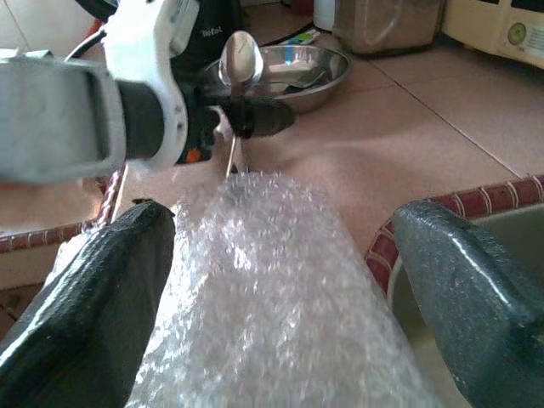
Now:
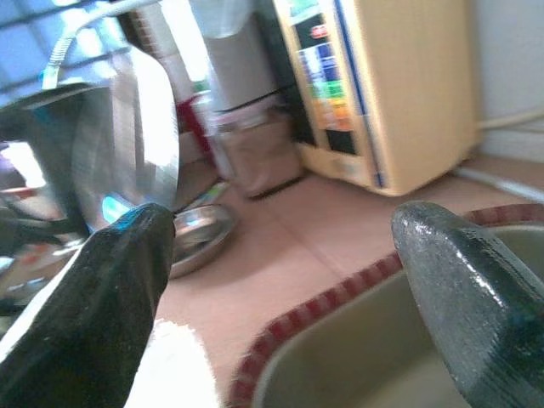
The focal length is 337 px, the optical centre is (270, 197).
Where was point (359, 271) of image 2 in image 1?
[543, 175]
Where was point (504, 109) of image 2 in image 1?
out of view
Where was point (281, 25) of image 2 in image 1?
out of view
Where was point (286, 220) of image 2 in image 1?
[414, 90]
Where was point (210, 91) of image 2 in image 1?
out of view
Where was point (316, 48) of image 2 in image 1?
out of view
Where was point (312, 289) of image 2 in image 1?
[467, 178]
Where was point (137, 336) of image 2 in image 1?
on the gripper
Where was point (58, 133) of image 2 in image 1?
out of view
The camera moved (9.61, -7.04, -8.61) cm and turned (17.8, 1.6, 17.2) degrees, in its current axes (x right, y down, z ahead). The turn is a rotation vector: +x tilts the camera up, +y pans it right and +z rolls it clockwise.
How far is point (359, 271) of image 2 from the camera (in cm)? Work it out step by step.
Match in image 1: (543, 175)
Lens distortion: small
Without the rotation = (543, 175) rotated by (-17.8, -1.6, -17.2) degrees = (523, 201)
Disparity in x = 523 - 359 = 164 px
Pixels from centre = 523 - 270 = 253 px
Depth = (focal length * move right - pixels from centre * move ahead) / disparity = (337 * 9.61 - 253 * (-8.61)) / 164 = (3238.57 - (-2178.33)) / 164 = 5416.9 / 164 = 33.0 cm
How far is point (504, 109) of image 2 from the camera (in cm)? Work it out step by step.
Match in image 1: out of view, so can't triangulate
Depth ~ 38.4 cm
